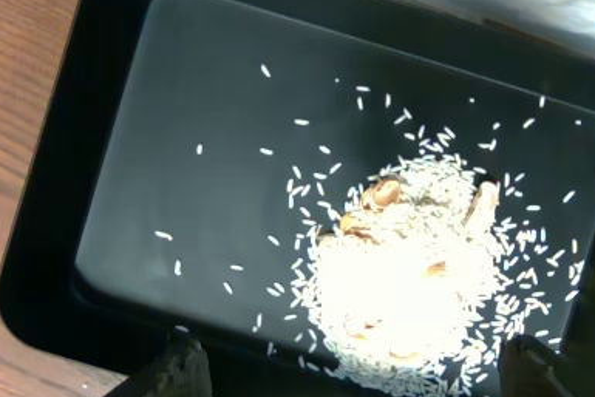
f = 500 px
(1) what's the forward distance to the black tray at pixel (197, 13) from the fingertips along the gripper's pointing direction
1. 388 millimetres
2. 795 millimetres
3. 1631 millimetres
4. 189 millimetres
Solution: 4
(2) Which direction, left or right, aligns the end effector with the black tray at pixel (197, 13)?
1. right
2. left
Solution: 2
